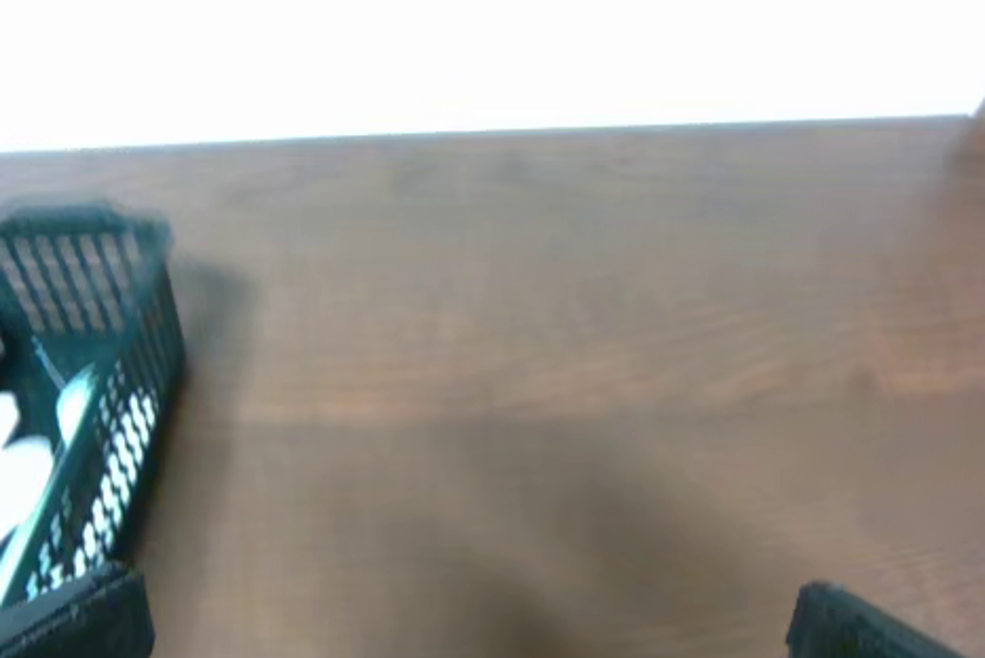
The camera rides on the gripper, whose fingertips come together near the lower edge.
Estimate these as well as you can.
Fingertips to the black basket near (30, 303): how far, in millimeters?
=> About 401 mm
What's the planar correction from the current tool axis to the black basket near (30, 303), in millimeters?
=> Left by 254 mm; down by 54 mm
